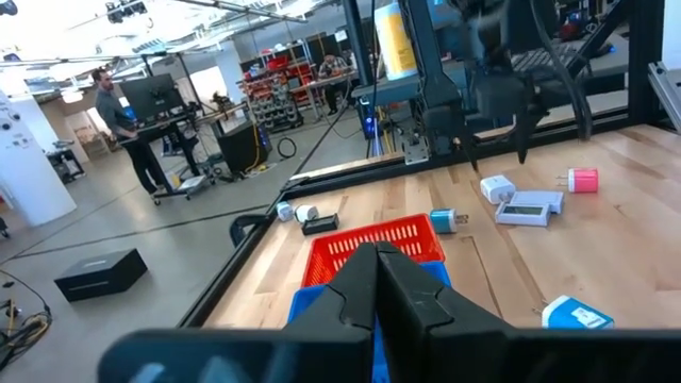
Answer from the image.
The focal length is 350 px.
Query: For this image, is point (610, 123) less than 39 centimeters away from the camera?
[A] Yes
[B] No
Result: B
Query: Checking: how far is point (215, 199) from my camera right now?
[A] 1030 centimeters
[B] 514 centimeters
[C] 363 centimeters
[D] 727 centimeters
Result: C
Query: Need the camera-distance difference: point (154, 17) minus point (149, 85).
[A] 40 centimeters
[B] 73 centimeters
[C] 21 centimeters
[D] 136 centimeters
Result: B
